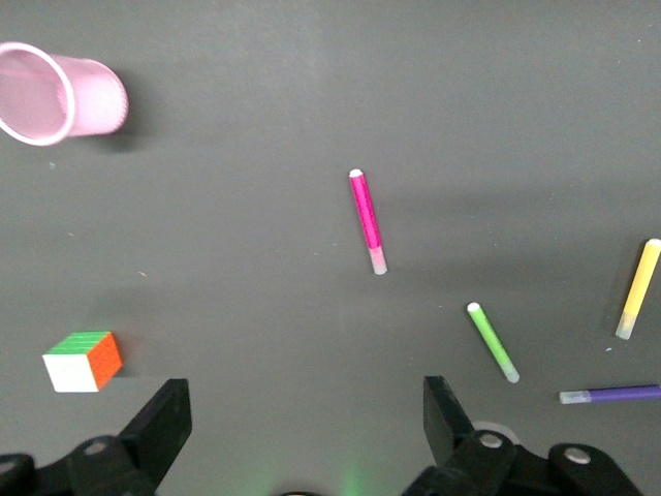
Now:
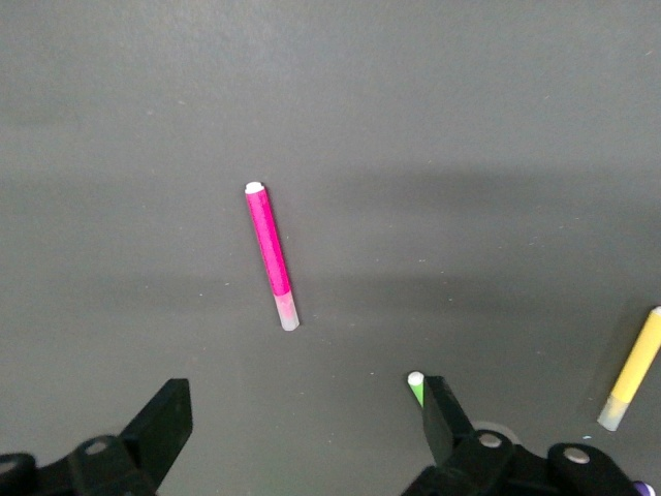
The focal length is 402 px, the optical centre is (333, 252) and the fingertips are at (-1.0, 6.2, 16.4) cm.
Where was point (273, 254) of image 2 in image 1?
[369, 219]
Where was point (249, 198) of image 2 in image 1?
[352, 180]
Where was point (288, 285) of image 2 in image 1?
[379, 241]
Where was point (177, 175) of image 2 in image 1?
[302, 169]
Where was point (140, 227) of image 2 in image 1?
[275, 208]
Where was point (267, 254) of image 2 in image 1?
[365, 219]
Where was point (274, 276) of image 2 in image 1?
[369, 234]
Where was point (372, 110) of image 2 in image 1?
[434, 116]
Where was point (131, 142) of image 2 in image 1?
[271, 149]
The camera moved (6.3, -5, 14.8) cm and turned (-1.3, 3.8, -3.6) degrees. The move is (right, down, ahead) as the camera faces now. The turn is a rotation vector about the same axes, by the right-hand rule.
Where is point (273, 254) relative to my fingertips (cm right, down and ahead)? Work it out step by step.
Same point in image 1: (369, 219)
Lens distortion: small
With the camera's turn undone = (369, 219) rotated by (1.3, -3.8, 3.6) degrees = (345, 211)
Shift in x = 345 - 273 = 72 px
Pixels from centre = 345 - 333 = 12 px
Depth = (focal length * move right - pixels from centre * move ahead) / shift = (402 * 6.3 - 12 * 14.8) / 72 = (2532.6 - 177.6) / 72 = 2355 / 72 = 32.7 cm
Right of the camera = (x - centre x) * depth / focal length = (273 - 333) * 32.7 / 402 = -4.9 cm
Down from the camera = (y - centre y) * depth / focal length = (254 - 252) * 32.7 / 402 = 0.2 cm
Offset = (right, down, depth) - fingertips = (-4.9, 0.2, 32.7) - (-1.0, 6.2, 16.4) = (-3.9, -6.0, 16.3) cm
Between the fingers? no
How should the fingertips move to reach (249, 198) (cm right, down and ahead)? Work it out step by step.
Same point in image 1: (352, 180)
Lens distortion: small
With the camera's turn undone = (352, 180) rotated by (1.3, -3.8, 3.6) degrees = (330, 171)
Shift in x = 330 - 249 = 81 px
Pixels from centre = 330 - 333 = -3 px
Depth = (focal length * move right - pixels from centre * move ahead) / shift = (402 * 6.3 - (-3) * 14.8) / 81 = (2532.6 - (-44.4)) / 81 = 2577 / 81 = 31.8 cm
Right of the camera = (x - centre x) * depth / focal length = (249 - 333) * 31.8 / 402 = -6.6 cm
Down from the camera = (y - centre y) * depth / focal length = (198 - 252) * 31.8 / 402 = -4.3 cm
Offset = (right, down, depth) - fingertips = (-6.6, -4.3, 31.8) - (-1.0, 6.2, 16.4) = (-5.6, -10.5, 15.4) cm
Between the fingers? no
